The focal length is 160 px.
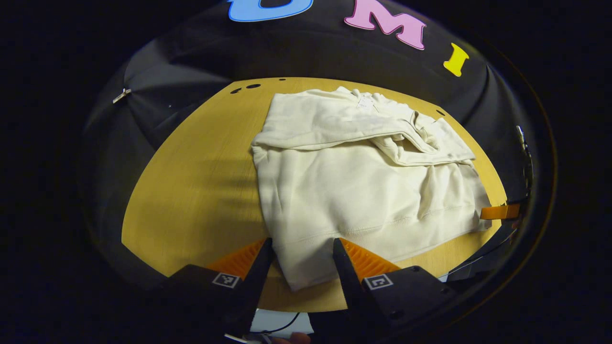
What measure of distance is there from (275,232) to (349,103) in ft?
1.179

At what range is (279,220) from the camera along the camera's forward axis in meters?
0.152

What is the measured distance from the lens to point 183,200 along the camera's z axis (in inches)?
6.60

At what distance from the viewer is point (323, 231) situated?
0.482ft

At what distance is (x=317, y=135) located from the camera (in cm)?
22.0

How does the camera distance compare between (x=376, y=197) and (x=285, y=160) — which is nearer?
(x=376, y=197)

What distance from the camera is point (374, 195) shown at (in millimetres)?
167

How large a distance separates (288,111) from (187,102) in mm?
566

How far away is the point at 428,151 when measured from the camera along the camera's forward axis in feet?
0.686

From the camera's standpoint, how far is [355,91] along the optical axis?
1.248 ft

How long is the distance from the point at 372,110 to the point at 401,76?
0.403m

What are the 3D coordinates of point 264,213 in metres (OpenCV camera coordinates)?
(-0.045, 0.048, 0.161)

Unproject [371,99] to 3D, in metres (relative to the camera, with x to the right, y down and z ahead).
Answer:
(0.195, -0.255, 0.368)

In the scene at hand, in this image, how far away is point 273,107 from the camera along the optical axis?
0.297m

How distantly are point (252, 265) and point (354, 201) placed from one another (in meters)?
0.127

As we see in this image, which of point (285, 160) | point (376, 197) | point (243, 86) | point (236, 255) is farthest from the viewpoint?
point (243, 86)

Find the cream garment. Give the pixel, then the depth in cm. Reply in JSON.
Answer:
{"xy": [363, 186], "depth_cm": 17.6}

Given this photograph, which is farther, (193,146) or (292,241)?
(193,146)
